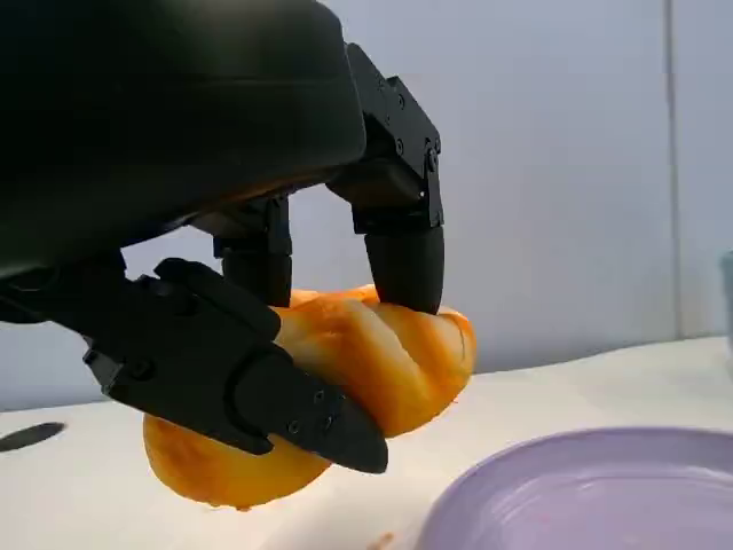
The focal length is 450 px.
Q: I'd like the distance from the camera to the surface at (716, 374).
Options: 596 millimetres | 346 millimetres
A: 346 millimetres
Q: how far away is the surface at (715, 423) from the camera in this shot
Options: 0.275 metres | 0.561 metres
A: 0.275 metres
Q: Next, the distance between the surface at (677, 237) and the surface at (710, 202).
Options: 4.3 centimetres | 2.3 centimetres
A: 4.3 centimetres
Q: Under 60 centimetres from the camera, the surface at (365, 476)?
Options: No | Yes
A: Yes
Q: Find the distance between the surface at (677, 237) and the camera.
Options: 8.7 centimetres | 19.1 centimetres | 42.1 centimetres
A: 42.1 centimetres
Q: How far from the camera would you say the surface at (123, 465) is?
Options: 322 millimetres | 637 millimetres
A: 322 millimetres
